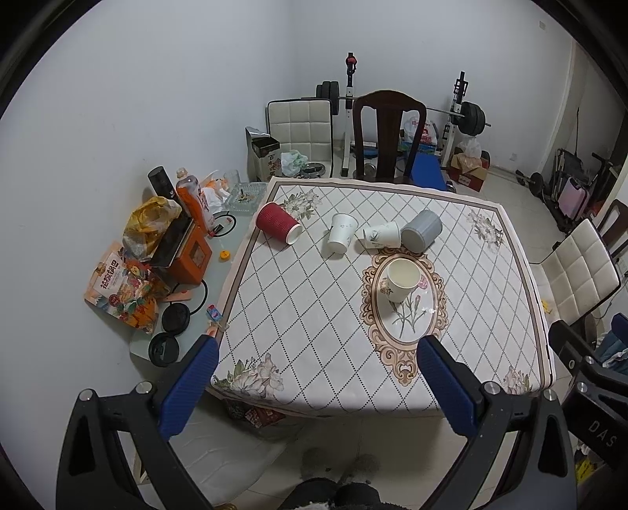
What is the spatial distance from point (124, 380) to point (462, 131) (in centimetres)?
279.5

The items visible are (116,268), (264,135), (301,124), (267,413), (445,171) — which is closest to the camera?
(116,268)

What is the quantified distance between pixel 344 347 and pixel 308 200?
499 mm

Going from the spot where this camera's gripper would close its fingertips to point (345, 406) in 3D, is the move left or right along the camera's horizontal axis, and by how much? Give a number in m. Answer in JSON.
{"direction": "right", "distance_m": 0.061}

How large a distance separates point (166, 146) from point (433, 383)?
842mm

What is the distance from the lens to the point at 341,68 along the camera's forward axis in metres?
1.710

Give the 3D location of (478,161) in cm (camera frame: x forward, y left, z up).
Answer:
(180.4, -159.8, 102.1)

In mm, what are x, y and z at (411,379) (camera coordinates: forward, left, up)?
(442, -205, -246)

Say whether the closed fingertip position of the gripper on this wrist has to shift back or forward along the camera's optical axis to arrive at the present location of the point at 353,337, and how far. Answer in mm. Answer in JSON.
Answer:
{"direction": "forward", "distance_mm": 380}

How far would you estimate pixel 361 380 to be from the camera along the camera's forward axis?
1.486ft

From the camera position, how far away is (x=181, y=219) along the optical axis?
1.936 feet

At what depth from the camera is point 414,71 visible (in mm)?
1598

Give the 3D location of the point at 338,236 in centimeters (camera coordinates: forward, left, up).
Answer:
(61.4, -5.7, 7.2)

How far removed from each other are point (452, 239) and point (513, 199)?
231.4 centimetres

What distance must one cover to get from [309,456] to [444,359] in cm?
118.9

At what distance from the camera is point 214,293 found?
0.601 metres

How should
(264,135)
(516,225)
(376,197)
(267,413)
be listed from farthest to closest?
(516,225)
(264,135)
(376,197)
(267,413)

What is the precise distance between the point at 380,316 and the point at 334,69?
91.35 inches

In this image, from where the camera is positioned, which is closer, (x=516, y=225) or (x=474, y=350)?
(x=474, y=350)

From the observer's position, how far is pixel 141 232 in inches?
20.35

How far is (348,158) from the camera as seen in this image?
7.424ft

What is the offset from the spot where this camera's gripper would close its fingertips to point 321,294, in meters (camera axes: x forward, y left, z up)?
(0.451, -0.013, -0.036)

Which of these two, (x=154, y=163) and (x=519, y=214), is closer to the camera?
(x=154, y=163)

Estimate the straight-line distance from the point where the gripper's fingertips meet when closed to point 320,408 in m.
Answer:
0.395

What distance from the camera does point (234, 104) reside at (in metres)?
0.914

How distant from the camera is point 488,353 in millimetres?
450
